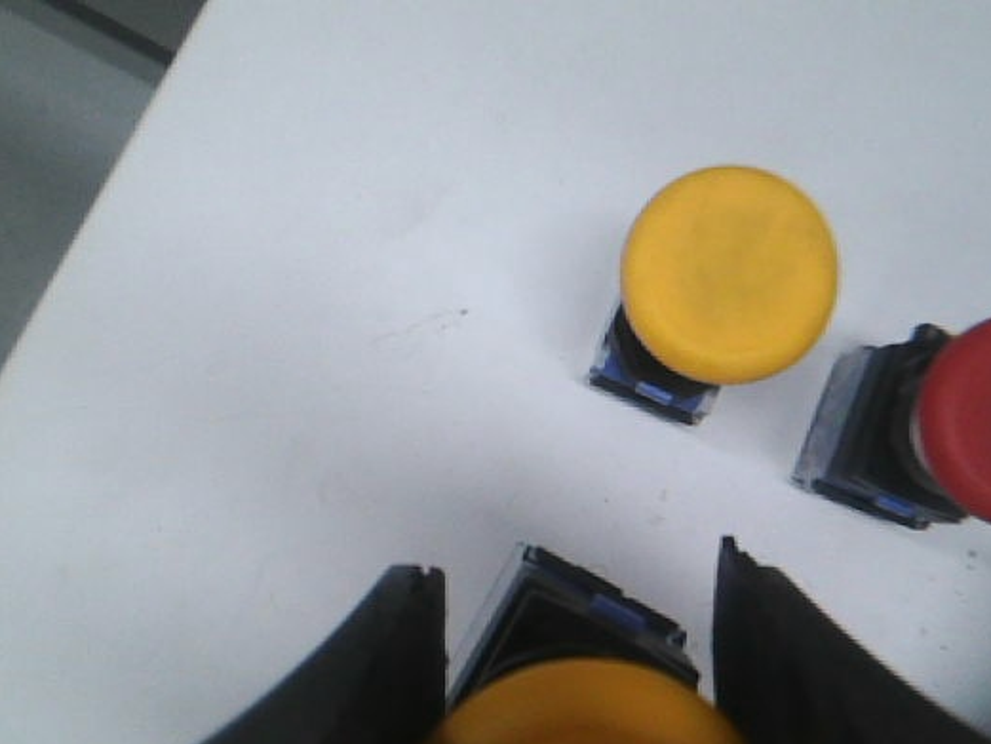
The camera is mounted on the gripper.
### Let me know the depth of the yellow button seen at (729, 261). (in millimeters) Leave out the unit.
162

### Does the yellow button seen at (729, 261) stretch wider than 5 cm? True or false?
false

